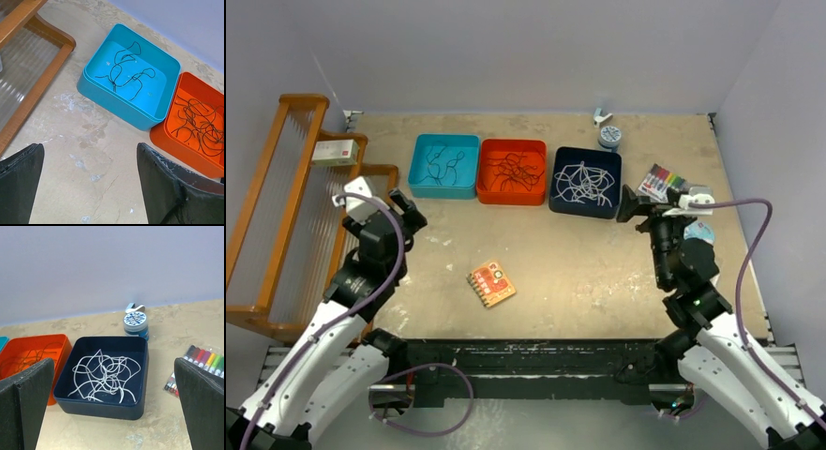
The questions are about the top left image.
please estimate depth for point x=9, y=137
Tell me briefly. Relative to the camera, point x=9, y=137 sits at a depth of 31.1 cm.
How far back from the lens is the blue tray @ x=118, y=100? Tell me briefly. The blue tray @ x=118, y=100 is at a depth of 38.1 cm.
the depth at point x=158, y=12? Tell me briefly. Point x=158, y=12 lies at roughly 55.8 cm from the camera.
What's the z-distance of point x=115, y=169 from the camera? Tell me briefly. Point x=115, y=169 has a depth from the camera of 37.5 cm.
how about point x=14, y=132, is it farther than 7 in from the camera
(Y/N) Y
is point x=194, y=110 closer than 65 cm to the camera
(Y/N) Y
